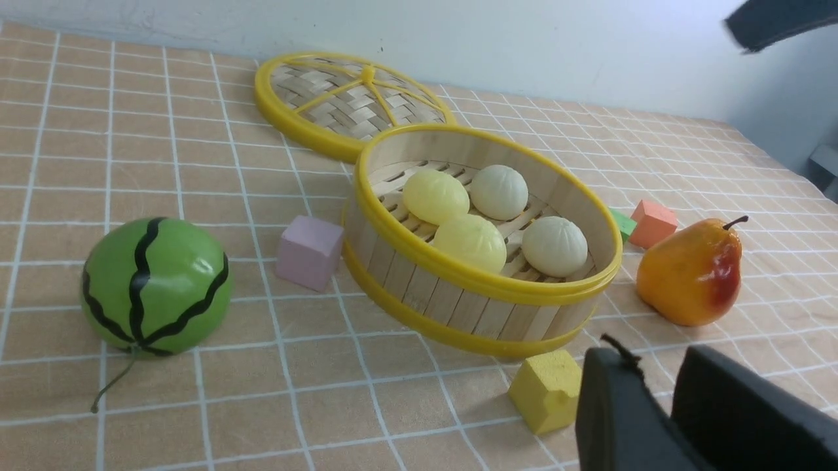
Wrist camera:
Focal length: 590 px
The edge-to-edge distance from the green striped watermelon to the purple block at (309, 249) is 6.9 centimetres.
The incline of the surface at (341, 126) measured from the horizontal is 14 deg.
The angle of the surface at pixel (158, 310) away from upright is 25 deg.
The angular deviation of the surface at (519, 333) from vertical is 1 deg.
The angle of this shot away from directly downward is 56 deg.
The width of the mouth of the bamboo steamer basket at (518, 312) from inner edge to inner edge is 21.0 centimetres.
